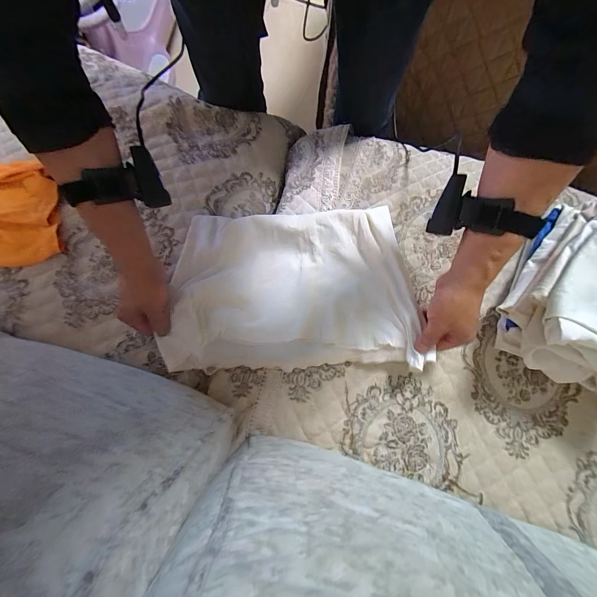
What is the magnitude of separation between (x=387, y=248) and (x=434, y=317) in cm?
12.8

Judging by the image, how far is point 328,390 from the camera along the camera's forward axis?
0.41 m

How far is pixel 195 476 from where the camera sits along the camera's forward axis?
28.6 centimetres

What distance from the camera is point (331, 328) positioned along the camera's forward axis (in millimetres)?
411

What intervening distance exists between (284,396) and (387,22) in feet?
1.89

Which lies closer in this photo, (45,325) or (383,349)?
(383,349)

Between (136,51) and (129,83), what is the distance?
1.839ft

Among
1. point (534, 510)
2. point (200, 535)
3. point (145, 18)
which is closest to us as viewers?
point (200, 535)

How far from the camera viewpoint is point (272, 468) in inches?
11.99

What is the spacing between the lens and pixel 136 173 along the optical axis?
13.31 inches

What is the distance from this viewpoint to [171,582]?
0.612 feet

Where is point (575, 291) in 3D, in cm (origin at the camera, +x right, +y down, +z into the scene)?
(32.9, -0.8, 32.5)

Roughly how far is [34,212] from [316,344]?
537mm

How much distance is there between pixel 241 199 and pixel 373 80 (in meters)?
0.31

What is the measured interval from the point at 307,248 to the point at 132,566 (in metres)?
0.40

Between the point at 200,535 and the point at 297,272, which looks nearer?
the point at 200,535

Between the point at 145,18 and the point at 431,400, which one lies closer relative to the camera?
the point at 431,400

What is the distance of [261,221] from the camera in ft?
1.52

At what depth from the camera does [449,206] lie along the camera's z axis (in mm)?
324

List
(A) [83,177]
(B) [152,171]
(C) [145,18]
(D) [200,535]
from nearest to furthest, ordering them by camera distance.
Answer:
(D) [200,535] < (A) [83,177] < (B) [152,171] < (C) [145,18]

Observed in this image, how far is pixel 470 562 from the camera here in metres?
0.26

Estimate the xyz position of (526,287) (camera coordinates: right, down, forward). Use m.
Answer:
(0.320, -0.016, 0.385)

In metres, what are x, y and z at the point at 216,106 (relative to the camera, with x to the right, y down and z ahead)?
(-0.162, -0.380, 0.541)
